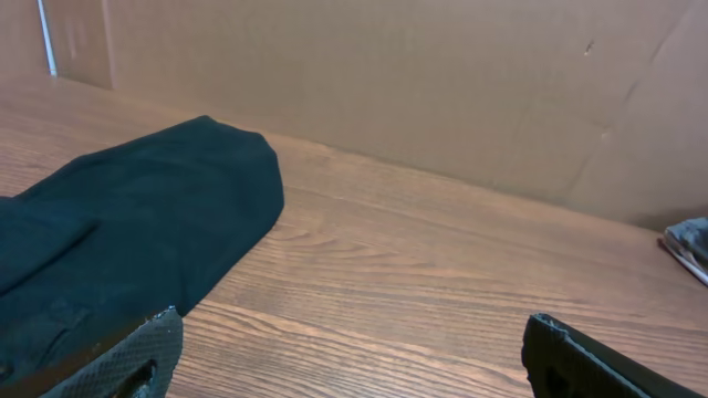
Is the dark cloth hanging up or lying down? Lying down
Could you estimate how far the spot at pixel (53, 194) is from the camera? around 33.5 centimeters
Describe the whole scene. A wood-grain surface is bordered at the back by a plain brown wall that looks like cardboard. A dark blue-green cloth lies on the left, and part of a greyish-blue item that looks like fabric shows at the right edge. Two dark gripper fingers reach in from the bottom, with the middle of the surface empty.
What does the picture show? A dark piece of cloth lies on a wood-grain surface in front of a brown cardboard-like wall, with two gripper fingers at the bottom edge.
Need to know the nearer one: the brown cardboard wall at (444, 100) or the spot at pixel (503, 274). the spot at pixel (503, 274)
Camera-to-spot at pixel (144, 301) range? around 26.2 centimeters
